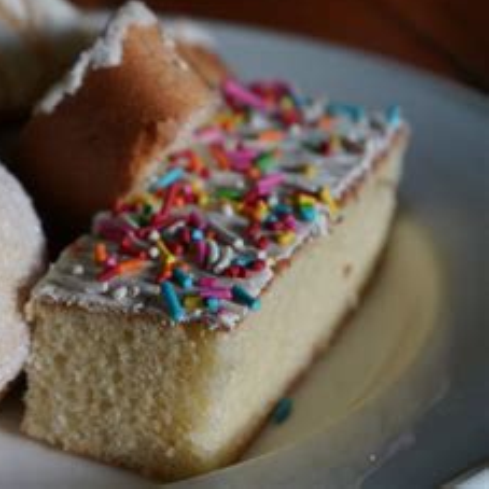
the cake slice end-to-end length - 0.105 m
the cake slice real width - 0.056 m
